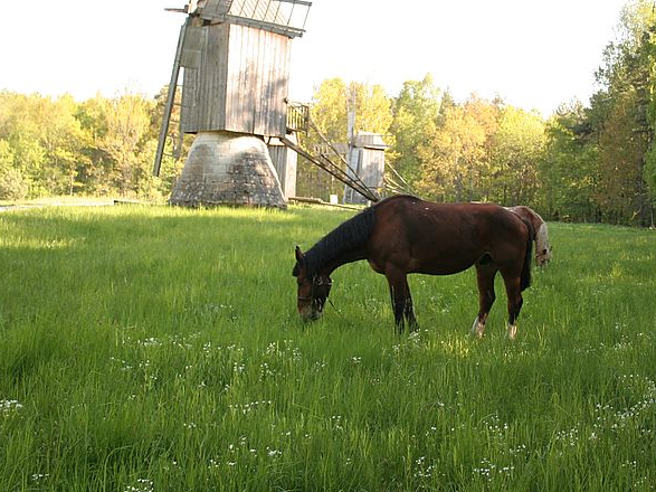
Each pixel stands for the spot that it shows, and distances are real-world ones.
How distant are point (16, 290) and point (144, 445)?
5.20m

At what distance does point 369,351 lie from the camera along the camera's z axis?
5086mm

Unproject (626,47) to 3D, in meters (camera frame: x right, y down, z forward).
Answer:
(23.79, -15.82, 42.16)

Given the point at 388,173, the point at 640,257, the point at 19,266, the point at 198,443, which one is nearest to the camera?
the point at 198,443

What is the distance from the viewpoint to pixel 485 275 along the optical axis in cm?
645

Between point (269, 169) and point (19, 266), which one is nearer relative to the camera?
point (19, 266)

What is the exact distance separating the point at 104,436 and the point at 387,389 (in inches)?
76.4

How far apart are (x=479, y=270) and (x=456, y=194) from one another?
176 feet

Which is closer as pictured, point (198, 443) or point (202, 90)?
point (198, 443)

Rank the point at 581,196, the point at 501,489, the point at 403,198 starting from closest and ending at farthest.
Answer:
the point at 501,489 → the point at 403,198 → the point at 581,196

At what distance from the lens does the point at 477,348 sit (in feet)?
17.6

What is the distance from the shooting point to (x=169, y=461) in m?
2.94

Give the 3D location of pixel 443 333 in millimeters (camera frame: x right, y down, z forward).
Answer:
(1279, 968, 6030)

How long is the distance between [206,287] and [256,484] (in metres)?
5.72

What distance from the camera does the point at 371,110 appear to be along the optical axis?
2445 inches

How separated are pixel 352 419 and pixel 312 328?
8.18ft

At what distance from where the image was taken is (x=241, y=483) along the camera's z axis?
108 inches

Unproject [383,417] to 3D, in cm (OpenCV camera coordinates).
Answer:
(38, 116, 374)

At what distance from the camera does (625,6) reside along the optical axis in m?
43.2

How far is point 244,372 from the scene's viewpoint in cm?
448

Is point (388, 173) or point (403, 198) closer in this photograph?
point (403, 198)

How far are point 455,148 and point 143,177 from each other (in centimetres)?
3460

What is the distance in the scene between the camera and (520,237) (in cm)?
646
